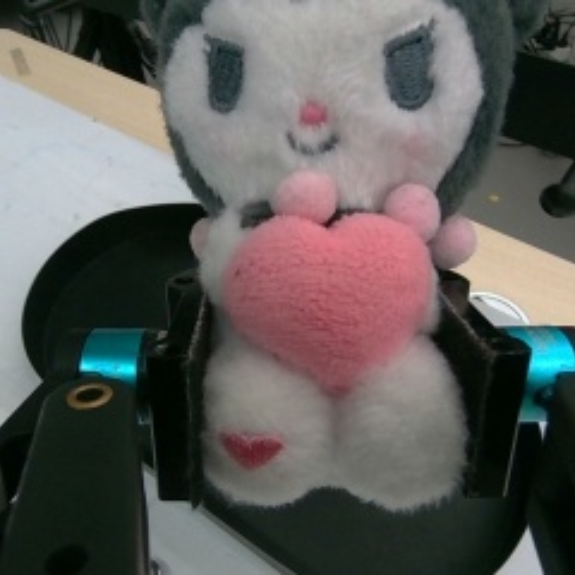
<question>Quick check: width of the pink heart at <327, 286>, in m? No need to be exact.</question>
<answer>Around 0.03 metres</answer>
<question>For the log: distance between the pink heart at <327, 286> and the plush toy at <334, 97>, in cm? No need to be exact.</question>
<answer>Around 3 centimetres</answer>
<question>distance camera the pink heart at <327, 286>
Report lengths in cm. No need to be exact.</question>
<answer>Around 7 centimetres</answer>
